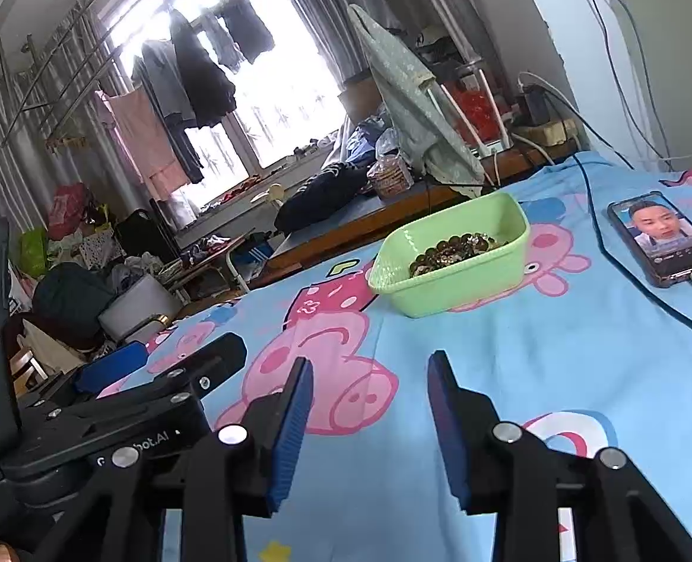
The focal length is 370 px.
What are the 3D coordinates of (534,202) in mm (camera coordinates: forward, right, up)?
(454, 263, 110)

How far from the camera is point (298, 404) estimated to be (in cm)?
10.2

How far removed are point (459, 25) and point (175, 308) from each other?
6.541 ft

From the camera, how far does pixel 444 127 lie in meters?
0.56

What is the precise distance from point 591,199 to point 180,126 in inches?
71.53

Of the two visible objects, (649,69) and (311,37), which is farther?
(311,37)

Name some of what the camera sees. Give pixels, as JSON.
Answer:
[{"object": "black cable", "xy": [683, 320]}]

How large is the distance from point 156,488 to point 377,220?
655 mm

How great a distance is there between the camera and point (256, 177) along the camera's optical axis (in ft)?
7.18

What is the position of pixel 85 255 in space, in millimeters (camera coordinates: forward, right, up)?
(2096, -1855, 171)

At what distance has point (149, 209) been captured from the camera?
7.396 feet

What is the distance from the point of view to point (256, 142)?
86.34 inches

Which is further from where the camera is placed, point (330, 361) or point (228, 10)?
point (228, 10)

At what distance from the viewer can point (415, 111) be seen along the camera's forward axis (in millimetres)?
590

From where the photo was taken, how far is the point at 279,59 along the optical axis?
188.7 cm

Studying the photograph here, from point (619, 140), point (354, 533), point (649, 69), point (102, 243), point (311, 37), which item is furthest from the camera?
point (102, 243)

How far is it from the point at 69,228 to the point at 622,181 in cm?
293.3

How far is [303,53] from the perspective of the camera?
184.3 cm
